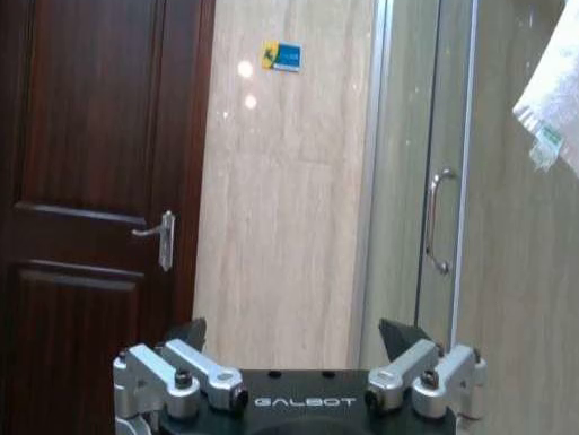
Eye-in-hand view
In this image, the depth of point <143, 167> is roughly 120.5 cm.
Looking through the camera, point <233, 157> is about 113.9 cm away.
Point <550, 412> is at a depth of 122.2 cm.
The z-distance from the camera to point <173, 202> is 121.7 cm.
